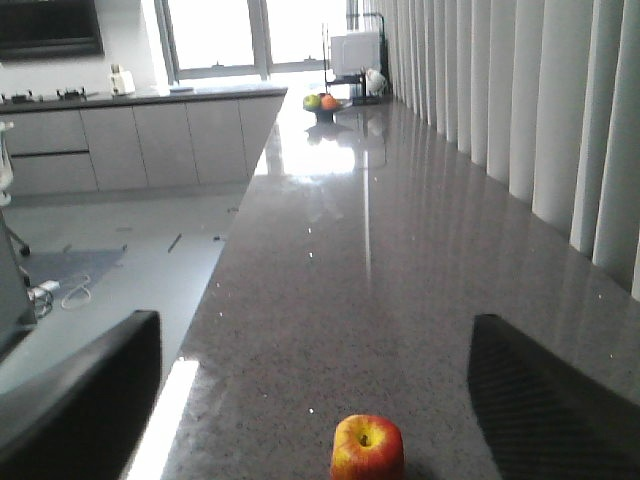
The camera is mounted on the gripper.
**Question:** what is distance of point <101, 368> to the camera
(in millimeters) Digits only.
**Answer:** 96

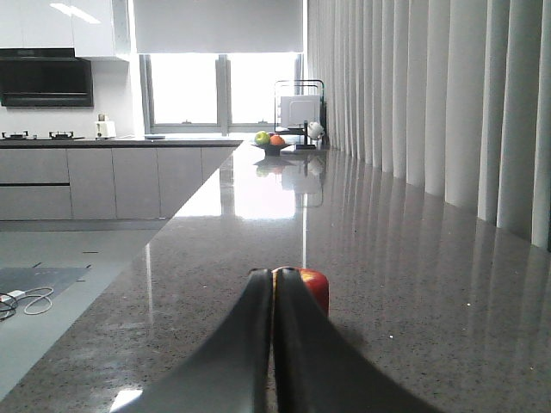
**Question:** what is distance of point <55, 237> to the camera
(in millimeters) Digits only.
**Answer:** 3881

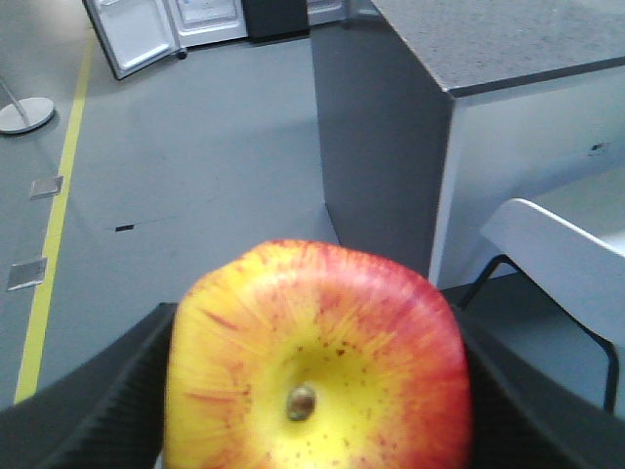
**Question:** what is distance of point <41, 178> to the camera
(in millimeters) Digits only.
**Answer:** 1959

